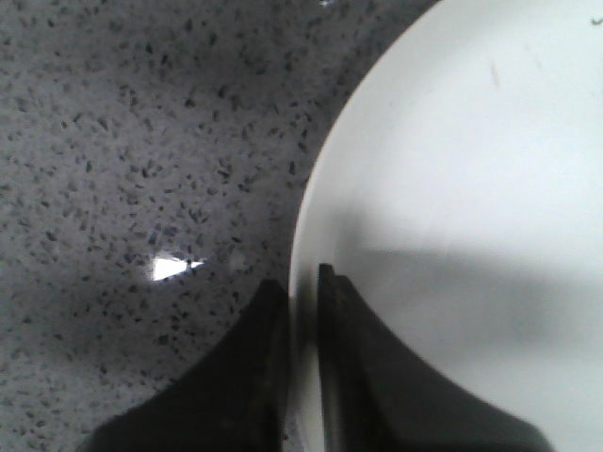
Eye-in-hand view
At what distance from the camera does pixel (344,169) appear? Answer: about 0.124 metres
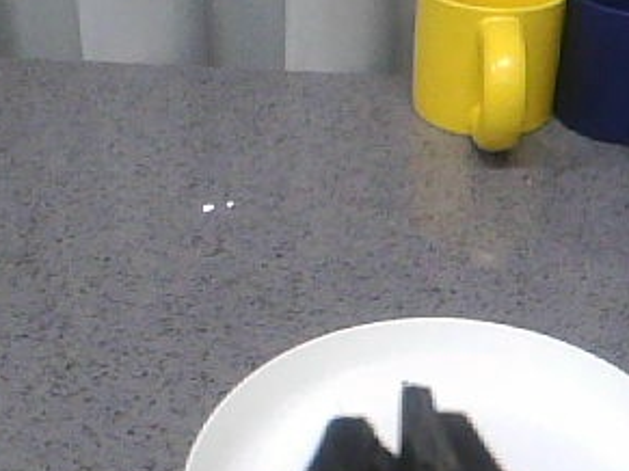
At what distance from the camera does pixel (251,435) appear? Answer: about 0.396 metres
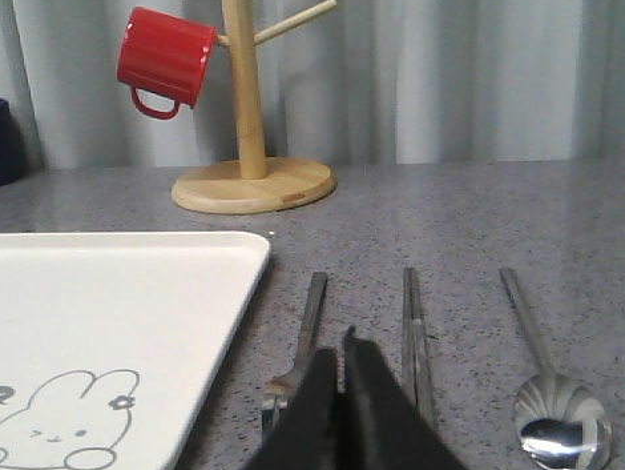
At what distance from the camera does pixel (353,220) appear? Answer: about 0.520 metres
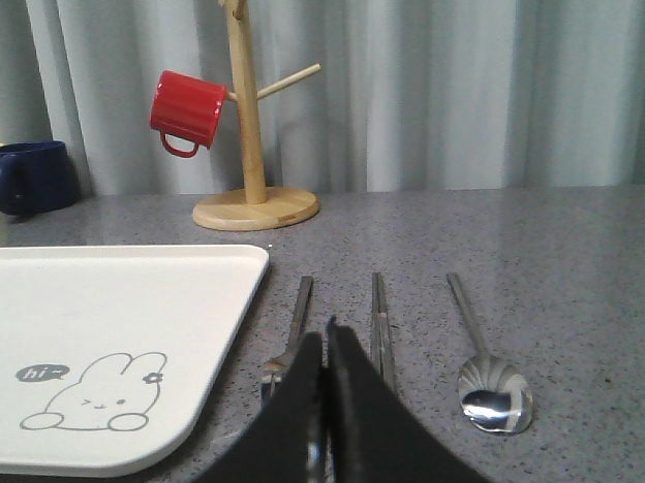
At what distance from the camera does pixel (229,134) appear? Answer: about 0.677 metres
